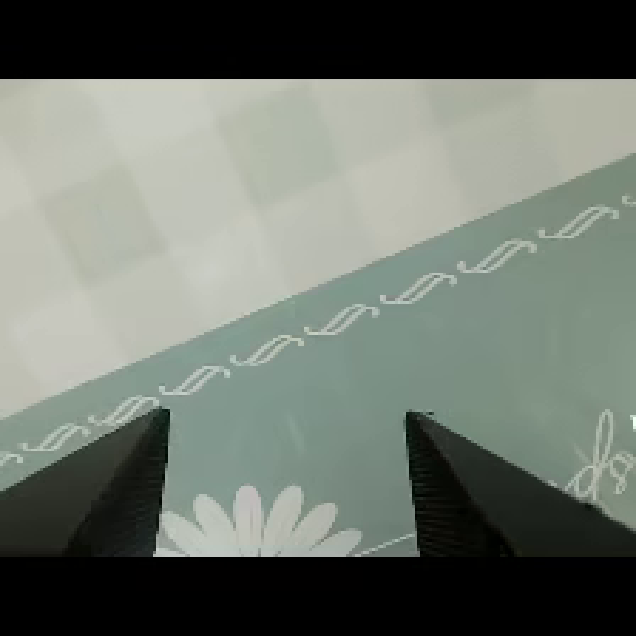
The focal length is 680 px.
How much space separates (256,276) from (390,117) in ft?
0.272

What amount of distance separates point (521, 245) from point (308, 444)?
0.127 m

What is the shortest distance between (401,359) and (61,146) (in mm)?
165

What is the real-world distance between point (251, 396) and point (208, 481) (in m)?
0.048

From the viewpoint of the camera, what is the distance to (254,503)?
1.054ft

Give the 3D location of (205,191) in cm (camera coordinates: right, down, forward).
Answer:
(-3.6, -5.5, 27.3)

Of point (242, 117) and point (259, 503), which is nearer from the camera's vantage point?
point (242, 117)

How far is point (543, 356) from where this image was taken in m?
0.299

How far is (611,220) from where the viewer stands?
280 mm

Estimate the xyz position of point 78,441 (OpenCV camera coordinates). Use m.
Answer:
(-0.099, 0.051, 0.309)

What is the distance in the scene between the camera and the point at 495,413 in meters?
0.308

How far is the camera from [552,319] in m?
0.294

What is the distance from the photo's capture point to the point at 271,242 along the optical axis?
28.1 centimetres

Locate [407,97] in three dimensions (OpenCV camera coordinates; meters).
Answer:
(0.043, -0.089, 0.262)

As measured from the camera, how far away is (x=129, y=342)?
0.295 m

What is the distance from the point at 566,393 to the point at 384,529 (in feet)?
0.347

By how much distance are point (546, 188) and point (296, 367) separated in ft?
0.417

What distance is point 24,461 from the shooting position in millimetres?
313

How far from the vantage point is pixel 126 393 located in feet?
0.992
